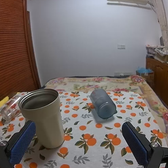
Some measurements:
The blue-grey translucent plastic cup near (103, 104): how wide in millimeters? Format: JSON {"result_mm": 60}
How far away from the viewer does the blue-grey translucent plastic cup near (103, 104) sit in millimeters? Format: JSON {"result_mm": 304}
